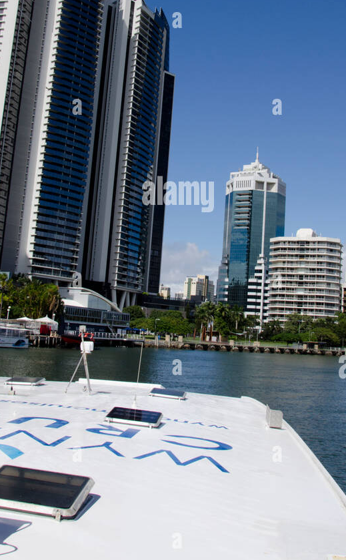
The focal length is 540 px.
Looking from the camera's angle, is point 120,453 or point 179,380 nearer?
point 120,453

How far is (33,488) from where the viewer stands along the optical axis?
28.4ft

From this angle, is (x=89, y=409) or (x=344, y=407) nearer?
(x=89, y=409)

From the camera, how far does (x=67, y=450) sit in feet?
40.3

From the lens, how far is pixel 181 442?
47.0ft

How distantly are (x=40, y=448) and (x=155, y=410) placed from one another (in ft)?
20.8

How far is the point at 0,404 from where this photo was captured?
1729 centimetres

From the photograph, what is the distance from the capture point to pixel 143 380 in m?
64.8

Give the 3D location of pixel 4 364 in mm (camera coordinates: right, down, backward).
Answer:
(-18771, 9299, -61724)

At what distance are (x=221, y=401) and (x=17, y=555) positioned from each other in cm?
1560

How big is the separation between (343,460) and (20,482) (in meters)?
22.4

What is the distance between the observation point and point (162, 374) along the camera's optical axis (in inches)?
2955

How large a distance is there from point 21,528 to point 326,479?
7.52 metres

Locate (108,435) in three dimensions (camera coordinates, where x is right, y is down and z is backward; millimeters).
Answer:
(-1626, 3877, -14121)

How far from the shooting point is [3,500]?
8.16m

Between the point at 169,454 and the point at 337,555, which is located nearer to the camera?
the point at 337,555

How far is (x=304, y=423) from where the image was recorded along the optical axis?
37542 mm

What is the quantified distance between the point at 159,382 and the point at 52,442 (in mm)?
47949

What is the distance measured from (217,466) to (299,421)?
89.1 feet

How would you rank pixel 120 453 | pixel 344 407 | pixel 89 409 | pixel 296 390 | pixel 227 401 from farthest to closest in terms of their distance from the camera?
pixel 296 390 → pixel 344 407 → pixel 227 401 → pixel 89 409 → pixel 120 453

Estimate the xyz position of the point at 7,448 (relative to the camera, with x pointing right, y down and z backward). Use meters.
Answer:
(-3.52, 3.54, -11.94)

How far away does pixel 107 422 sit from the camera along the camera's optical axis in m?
15.4

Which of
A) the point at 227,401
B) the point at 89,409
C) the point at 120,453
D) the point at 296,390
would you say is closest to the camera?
the point at 120,453
